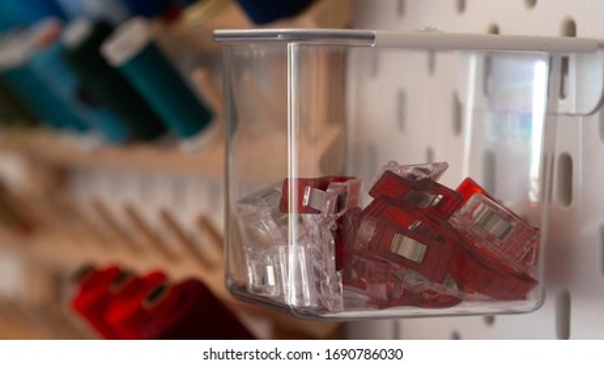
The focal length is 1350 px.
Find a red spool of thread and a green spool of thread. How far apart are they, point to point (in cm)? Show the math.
Red spool of thread: pixel (190, 314), depth ≈ 47.1 cm
Green spool of thread: pixel (156, 79), depth ≈ 57.1 cm
Difference in the image plane ≈ 9.3 cm
Depth difference = 57.1 − 47.1 = 10.0 cm
Total distance = √(difference in the image plane² + depth difference²) = √(9.3² + 10.0²) = 13.7 cm
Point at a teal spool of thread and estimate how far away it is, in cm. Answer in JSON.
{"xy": [107, 79], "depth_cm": 60.5}
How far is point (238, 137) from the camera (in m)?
0.42
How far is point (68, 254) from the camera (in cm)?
71.8
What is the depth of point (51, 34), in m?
0.63
